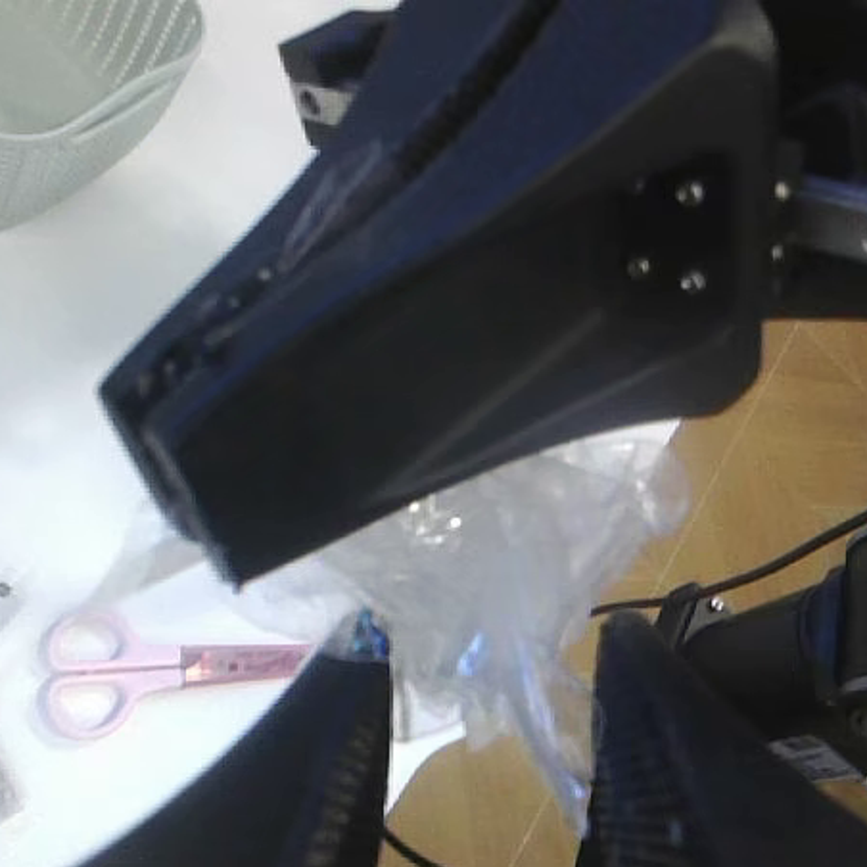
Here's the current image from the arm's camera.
How far laterally do the gripper fingers have to travel to be aligned with the scissors?
A) left by 149 millimeters
B) right by 149 millimeters
=> A)
In the direction the gripper is pointing, how far off is the scissors?
A) 435 millimeters
B) 240 millimeters
C) 1424 millimeters
D) 787 millimeters
=> B)
